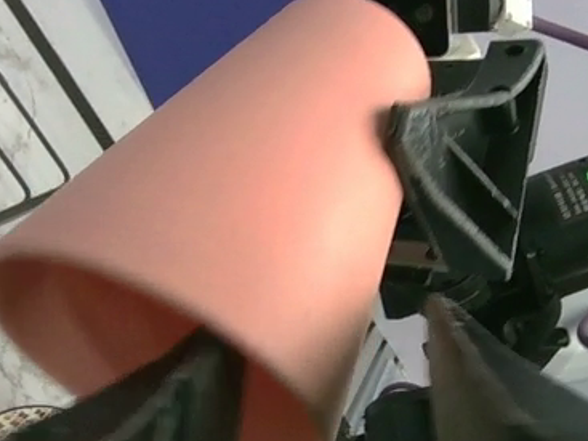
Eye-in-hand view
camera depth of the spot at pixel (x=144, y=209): 0.126 metres
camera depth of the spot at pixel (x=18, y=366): 0.401 metres
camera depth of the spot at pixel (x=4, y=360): 0.395 metres
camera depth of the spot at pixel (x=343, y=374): 0.139 metres
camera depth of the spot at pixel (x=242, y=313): 0.118 metres
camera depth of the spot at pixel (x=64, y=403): 0.414 metres
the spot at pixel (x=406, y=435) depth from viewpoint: 0.486 metres
